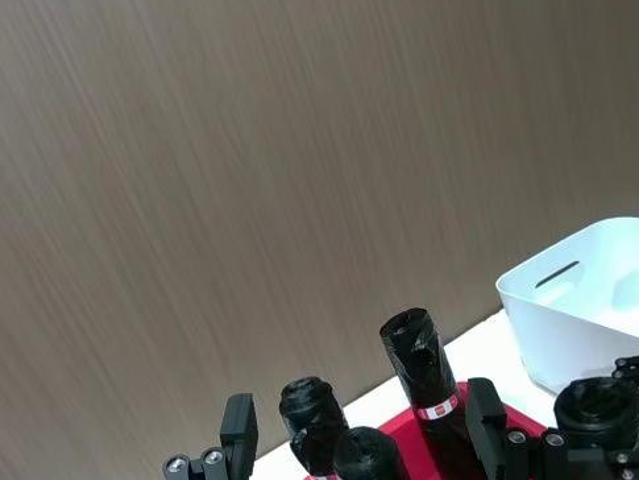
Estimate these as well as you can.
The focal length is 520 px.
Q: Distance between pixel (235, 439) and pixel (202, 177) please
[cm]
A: 38.2
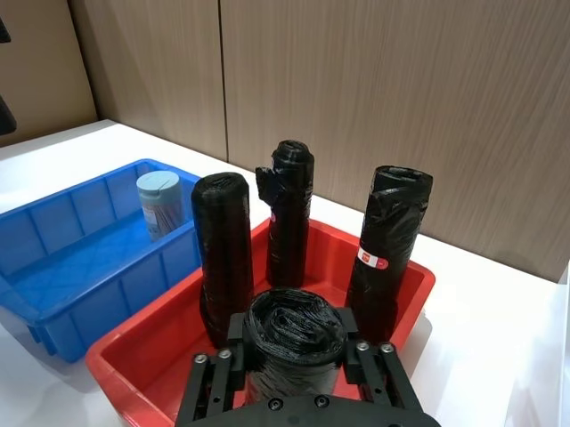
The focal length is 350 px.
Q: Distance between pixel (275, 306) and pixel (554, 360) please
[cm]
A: 18.9
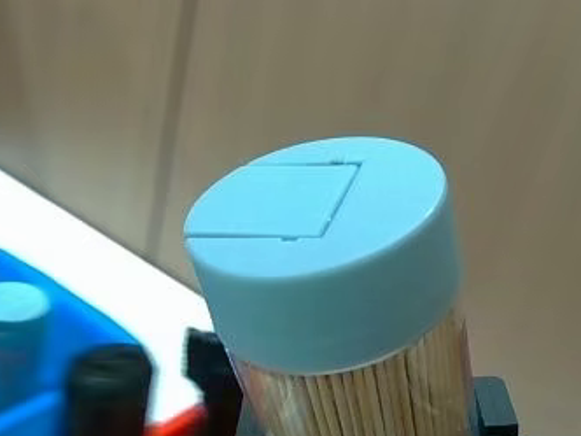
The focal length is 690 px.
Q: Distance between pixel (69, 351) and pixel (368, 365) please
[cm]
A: 43.3
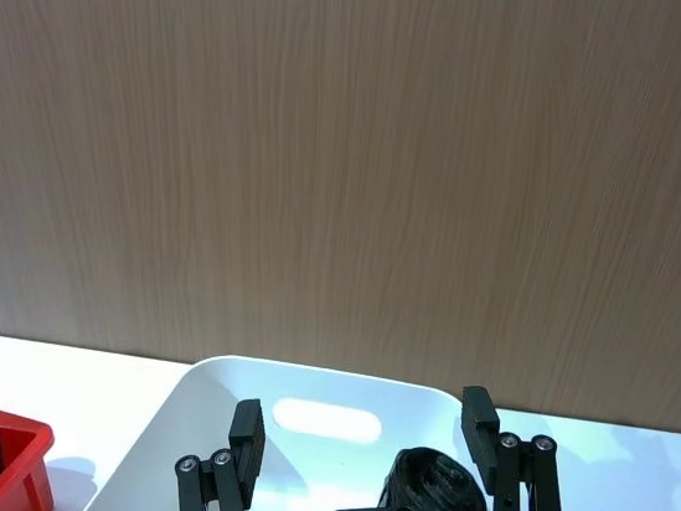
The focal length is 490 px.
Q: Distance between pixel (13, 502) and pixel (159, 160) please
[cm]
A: 26.9
